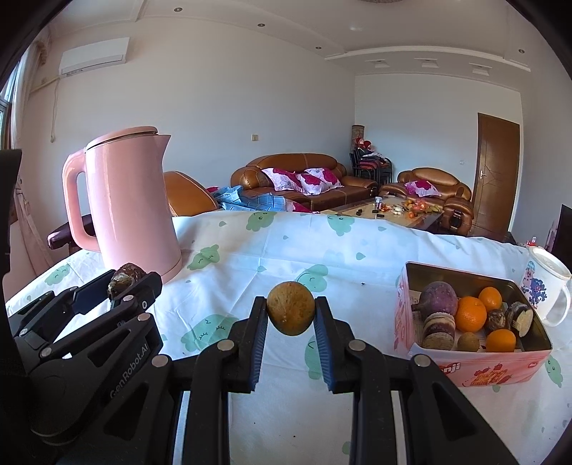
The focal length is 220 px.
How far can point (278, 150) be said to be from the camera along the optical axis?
3.012 metres

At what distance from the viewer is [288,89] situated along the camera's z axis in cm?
276.1

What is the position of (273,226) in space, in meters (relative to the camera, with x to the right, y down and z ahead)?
(-0.025, -0.032, 0.363)

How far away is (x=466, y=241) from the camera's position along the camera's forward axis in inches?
11.44

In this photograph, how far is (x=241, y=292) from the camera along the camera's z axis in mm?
280

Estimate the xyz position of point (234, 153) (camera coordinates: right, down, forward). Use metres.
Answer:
(-0.690, -1.174, 2.564)

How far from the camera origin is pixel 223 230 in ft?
1.222

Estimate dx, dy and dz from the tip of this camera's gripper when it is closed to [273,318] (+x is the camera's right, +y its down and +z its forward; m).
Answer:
(-0.009, 0.000, -0.021)

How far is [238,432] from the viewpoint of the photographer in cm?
11.6

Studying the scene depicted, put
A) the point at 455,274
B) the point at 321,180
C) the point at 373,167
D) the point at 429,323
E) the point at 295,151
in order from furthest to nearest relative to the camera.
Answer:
the point at 373,167, the point at 295,151, the point at 321,180, the point at 455,274, the point at 429,323

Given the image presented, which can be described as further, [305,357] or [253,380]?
[305,357]

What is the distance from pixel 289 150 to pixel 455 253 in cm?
322.5

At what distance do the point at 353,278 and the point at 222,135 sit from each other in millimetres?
2662

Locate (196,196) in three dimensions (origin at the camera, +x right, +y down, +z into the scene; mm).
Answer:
(-540, -293, 1181)

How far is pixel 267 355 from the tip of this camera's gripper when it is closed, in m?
0.093

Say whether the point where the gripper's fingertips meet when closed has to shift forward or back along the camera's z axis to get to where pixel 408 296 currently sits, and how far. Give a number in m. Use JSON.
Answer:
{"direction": "forward", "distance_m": 0.063}

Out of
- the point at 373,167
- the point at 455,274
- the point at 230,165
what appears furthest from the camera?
the point at 373,167

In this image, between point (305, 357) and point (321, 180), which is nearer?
point (305, 357)

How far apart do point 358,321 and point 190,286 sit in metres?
0.227

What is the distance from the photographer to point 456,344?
0.173 meters

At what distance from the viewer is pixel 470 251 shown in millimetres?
273

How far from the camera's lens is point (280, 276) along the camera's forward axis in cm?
31.7

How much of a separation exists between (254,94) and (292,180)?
1401 mm

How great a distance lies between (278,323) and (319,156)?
3.552m

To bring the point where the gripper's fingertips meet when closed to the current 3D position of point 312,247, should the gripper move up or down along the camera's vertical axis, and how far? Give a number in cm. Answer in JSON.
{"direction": "up", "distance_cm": 3.5}

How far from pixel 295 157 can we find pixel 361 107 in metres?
2.377

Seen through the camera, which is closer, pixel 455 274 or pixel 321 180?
pixel 455 274
